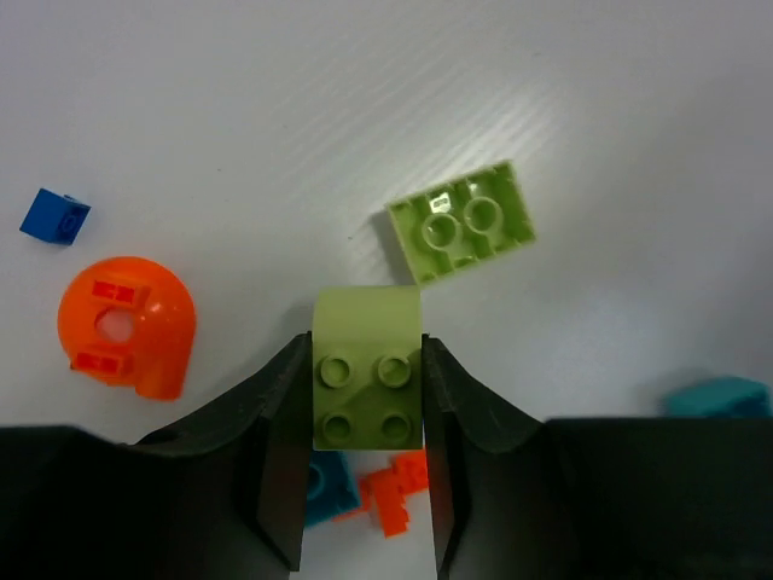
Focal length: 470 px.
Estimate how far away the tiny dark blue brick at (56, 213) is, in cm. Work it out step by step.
True span ≈ 1.6 cm
Edge pixels: (43, 240), (66, 196)
Span in the image = √((66 - 43)² + (240 - 196)²) = 50 px
Distance = focal length × true span / span in the image = 470 × 1.6 / 50 = 15.0 cm
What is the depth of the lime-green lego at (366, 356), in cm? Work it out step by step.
True span ≈ 4.7 cm
Edge pixels: (366, 286), (367, 448)
Span in the image = √((367 - 366)² + (448 - 286)²) = 162 px
Distance = focal length × true span / span in the image = 470 × 4.7 / 162 = 13.6 cm
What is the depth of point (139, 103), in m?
0.169
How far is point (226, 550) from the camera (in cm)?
6.9
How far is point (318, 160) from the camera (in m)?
0.178
